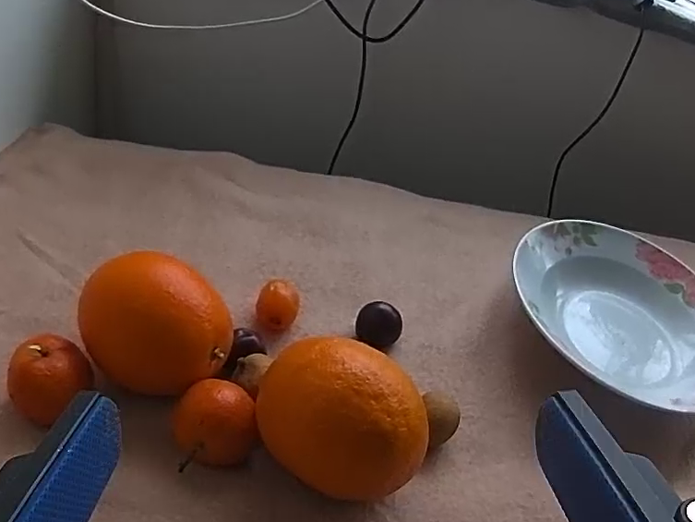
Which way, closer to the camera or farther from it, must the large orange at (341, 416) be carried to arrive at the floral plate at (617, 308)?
farther
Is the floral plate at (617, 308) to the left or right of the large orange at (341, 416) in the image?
right
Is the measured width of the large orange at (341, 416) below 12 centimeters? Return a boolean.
True
